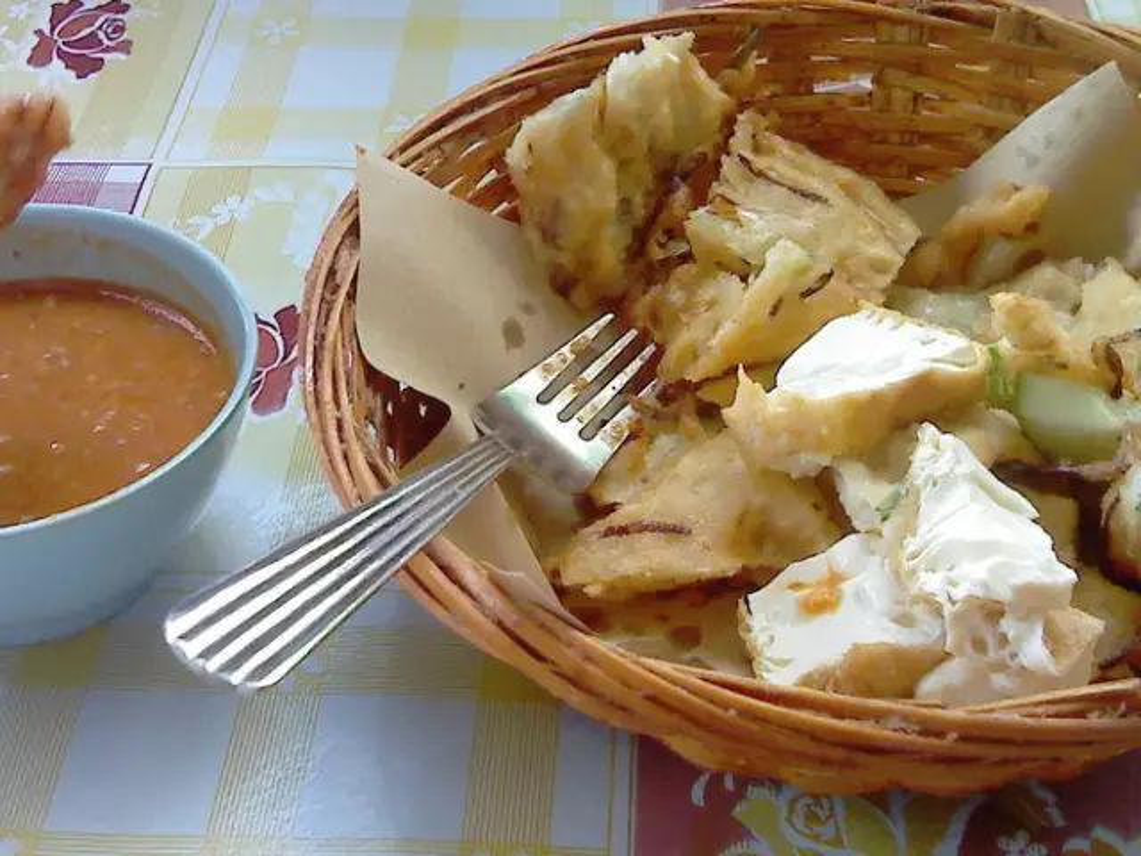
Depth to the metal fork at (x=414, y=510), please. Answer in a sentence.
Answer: The camera depth at the metal fork at (x=414, y=510) is 19 inches.
